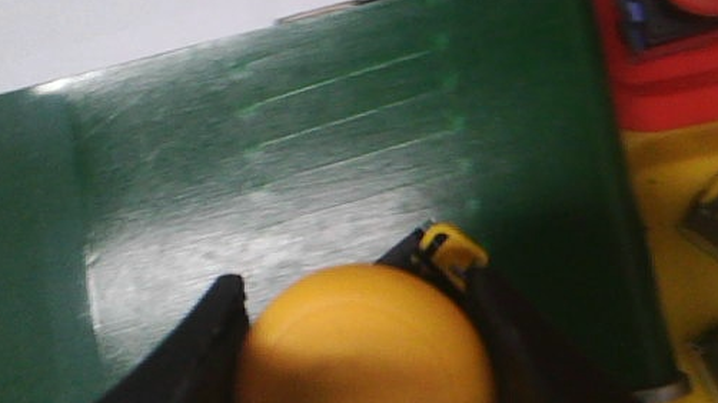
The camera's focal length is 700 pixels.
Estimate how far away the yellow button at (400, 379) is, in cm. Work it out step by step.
True span ≈ 3.4 cm
Edges: (238, 379), (492, 379)
Span in pixels = 492 - 238 = 254 px
Distance = focal length × true span / span in pixels = 700 × 3.4 / 254 = 9.4 cm
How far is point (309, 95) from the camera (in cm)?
25.2
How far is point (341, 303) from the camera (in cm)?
9.6
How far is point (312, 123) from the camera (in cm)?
25.1
